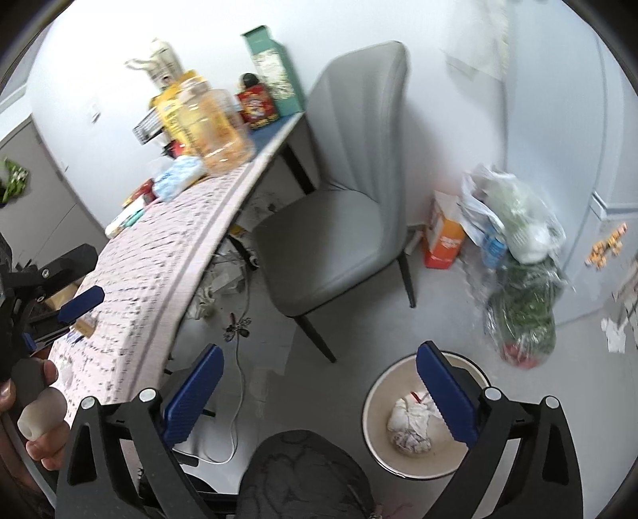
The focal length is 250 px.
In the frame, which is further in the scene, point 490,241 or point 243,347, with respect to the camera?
point 243,347

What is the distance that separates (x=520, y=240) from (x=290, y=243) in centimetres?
68.0

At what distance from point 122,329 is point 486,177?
984mm

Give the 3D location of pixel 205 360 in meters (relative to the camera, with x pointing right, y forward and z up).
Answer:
(-0.046, 0.088, -0.036)

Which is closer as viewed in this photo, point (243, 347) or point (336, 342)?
point (336, 342)

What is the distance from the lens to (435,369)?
0.285 ft

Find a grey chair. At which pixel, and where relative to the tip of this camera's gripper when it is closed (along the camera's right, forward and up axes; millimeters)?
(339,224), offset (58, 566, 180)

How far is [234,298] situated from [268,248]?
27.22 inches

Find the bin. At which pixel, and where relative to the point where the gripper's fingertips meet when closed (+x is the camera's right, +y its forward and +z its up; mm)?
(375, 403), offset (108, 289, -214)

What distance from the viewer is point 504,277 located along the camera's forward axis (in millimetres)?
611

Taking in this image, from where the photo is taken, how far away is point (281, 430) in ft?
2.579

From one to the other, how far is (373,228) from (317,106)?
0.437m

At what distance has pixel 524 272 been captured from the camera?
507mm

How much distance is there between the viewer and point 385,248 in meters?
0.585

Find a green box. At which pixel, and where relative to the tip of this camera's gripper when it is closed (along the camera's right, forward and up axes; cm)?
(271,72), offset (-15.2, 44.3, 67.6)

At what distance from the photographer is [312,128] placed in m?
0.706

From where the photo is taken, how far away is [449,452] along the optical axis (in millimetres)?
366

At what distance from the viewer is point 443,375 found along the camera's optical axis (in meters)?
0.080

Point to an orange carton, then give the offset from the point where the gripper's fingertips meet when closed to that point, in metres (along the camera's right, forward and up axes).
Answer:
(445, 236), offset (0.474, 0.701, 0.179)

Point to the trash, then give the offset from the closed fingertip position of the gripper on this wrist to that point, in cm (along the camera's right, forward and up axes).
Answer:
(409, 427), offset (22.3, 36.4, -34.6)

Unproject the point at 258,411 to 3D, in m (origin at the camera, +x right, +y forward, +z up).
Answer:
(-0.245, 0.864, -0.557)

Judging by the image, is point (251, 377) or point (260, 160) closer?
point (260, 160)
